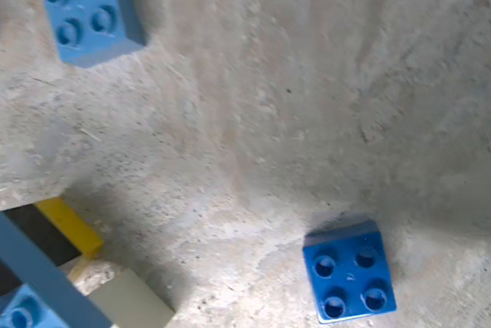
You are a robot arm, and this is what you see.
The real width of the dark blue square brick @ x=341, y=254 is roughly 3.1 cm.
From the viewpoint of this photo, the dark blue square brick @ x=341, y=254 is 17.1 cm away.
